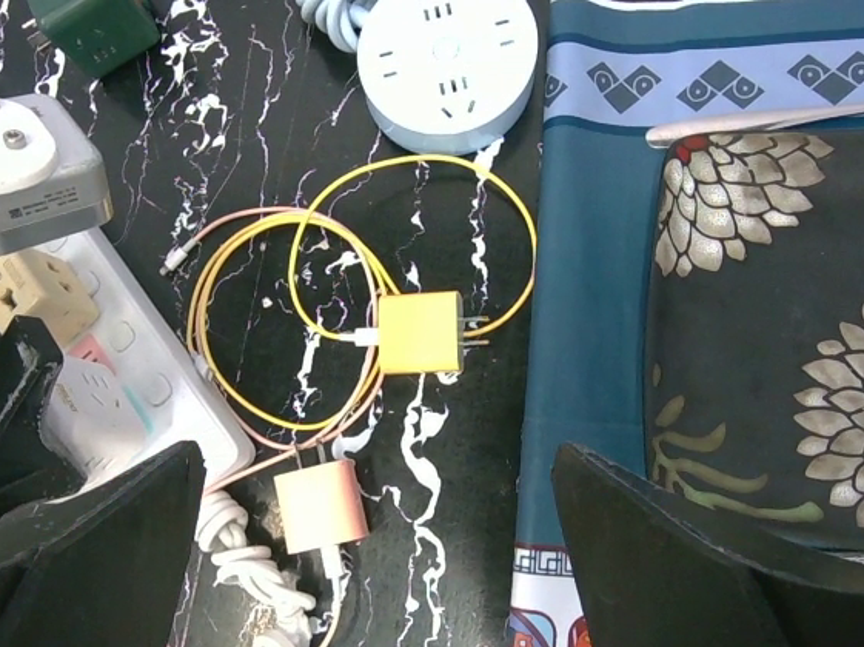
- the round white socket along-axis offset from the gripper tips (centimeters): 26
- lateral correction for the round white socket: right
